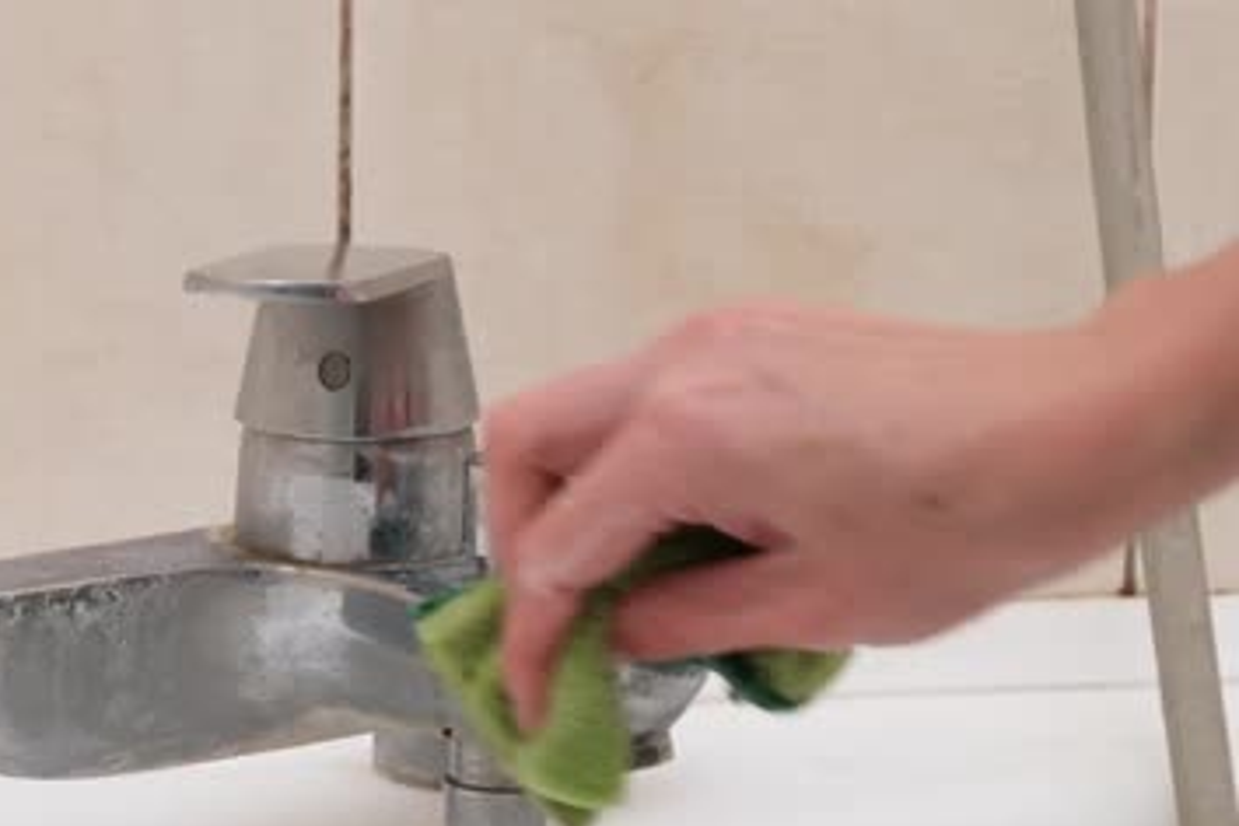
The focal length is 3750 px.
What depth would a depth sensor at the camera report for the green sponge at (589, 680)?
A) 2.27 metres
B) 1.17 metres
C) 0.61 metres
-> C
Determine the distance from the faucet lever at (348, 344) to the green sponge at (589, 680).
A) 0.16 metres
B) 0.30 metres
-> A
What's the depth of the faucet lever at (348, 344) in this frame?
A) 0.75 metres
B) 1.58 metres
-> A
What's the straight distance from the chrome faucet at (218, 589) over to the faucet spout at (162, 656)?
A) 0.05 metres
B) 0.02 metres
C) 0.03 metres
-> B
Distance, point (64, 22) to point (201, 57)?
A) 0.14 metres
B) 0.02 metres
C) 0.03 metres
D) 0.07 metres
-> C
